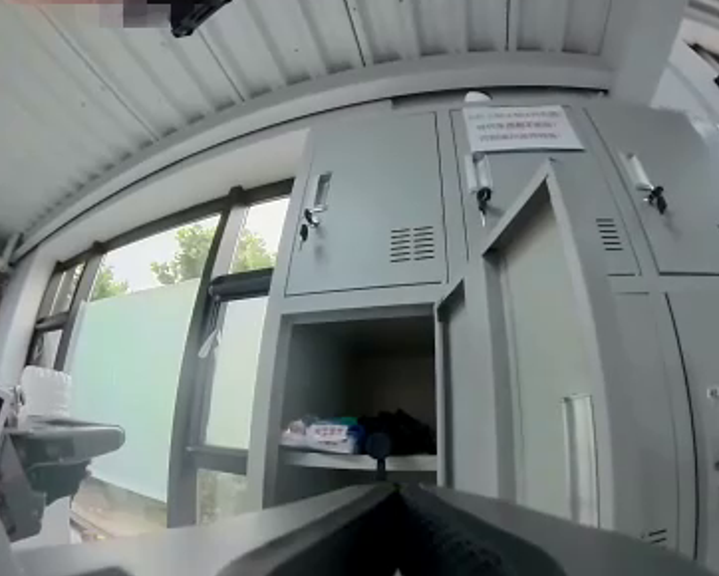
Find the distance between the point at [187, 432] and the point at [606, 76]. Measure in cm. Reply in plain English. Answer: The direct distance between the point at [187, 432] and the point at [606, 76] works out to 265.2 cm.
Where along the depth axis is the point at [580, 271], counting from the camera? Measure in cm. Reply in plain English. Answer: The range from the camera to the point at [580, 271] is 13.8 cm.
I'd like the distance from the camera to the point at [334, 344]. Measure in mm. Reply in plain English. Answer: Along the camera's viewing axis, the point at [334, 344] is 603 mm out.
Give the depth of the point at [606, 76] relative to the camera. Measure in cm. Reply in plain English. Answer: From the lens, the point at [606, 76] is about 106.9 cm away.
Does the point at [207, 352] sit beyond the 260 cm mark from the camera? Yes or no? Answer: No
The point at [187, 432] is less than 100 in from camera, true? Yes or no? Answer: Yes
